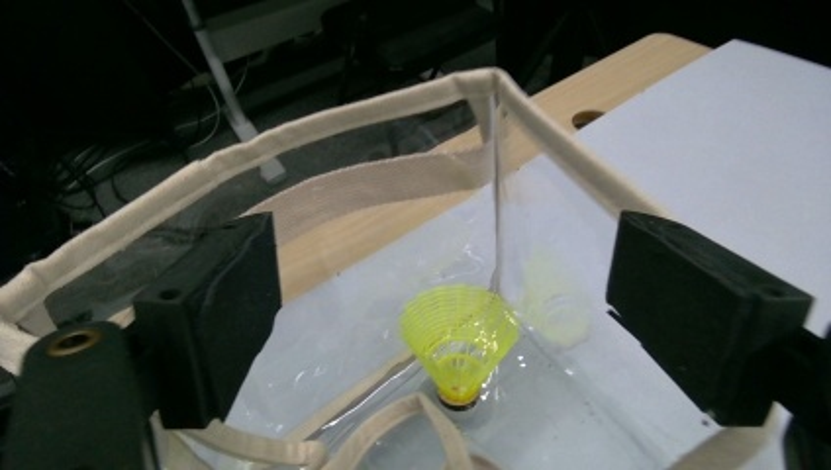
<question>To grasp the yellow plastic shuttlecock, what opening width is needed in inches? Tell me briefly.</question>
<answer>Edge to edge, the yellow plastic shuttlecock spans 2.3 inches.</answer>
